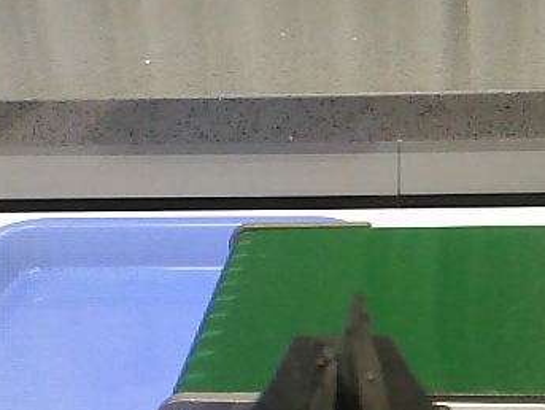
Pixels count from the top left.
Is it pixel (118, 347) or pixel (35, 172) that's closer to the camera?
pixel (118, 347)

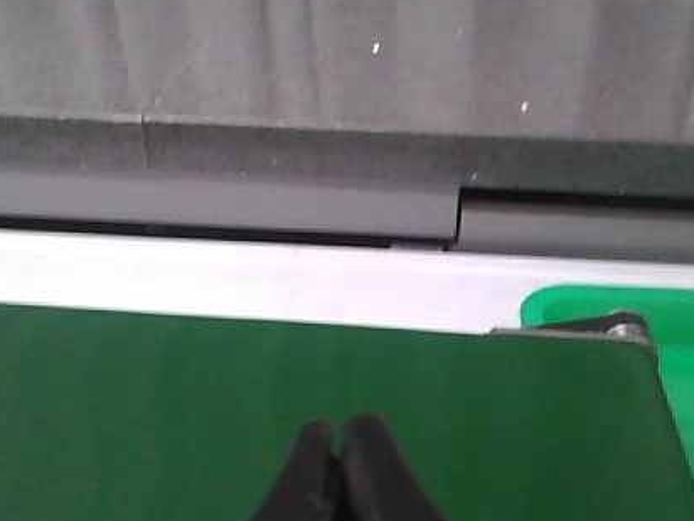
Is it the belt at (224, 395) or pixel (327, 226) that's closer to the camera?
the belt at (224, 395)

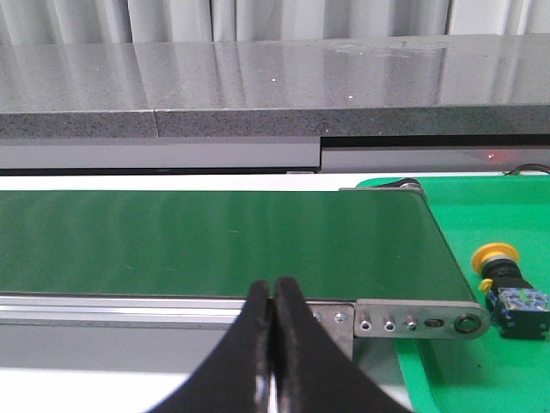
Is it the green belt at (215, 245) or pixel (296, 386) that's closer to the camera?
pixel (296, 386)

